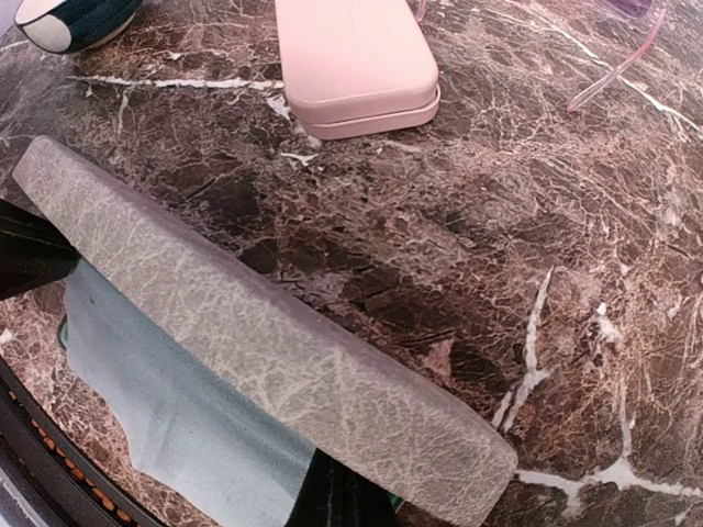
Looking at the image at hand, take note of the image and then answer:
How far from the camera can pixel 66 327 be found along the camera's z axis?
0.514 ft

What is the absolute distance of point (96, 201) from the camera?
0.076 m

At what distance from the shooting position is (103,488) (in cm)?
13.3

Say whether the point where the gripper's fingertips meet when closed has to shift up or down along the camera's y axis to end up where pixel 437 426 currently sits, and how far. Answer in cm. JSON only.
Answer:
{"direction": "up", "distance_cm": 2.5}

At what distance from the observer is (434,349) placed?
0.142 m

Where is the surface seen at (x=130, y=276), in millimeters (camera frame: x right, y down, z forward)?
(-44, 2, 71)

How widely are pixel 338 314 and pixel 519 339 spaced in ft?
0.245

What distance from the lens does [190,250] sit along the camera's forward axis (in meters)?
0.070

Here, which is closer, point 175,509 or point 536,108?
point 175,509

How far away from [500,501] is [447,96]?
7.47 inches

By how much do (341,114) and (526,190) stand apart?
0.091 m

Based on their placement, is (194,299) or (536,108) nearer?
(194,299)

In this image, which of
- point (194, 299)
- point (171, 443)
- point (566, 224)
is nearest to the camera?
point (194, 299)

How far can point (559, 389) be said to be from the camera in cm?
13.2

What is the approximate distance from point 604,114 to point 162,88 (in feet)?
0.865

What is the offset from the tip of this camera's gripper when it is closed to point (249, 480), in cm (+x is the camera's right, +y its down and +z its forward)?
(-3.2, 2.2, 1.8)

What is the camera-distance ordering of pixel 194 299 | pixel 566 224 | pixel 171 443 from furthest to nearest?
pixel 566 224 → pixel 171 443 → pixel 194 299

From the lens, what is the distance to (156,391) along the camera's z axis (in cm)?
12.5

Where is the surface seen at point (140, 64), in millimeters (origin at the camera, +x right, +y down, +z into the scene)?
(-138, -137, 208)

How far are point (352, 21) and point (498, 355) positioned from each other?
0.166 meters

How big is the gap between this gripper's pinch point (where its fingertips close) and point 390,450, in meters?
0.042

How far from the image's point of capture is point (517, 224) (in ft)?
0.503

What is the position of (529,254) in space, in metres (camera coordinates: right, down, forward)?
(0.081, -0.004, 0.149)

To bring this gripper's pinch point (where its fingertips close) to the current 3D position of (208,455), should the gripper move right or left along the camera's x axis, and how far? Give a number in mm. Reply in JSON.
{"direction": "left", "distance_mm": 48}

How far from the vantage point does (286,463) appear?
0.107 meters

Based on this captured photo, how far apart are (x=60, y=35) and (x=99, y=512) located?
0.968ft

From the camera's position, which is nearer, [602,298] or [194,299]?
[194,299]
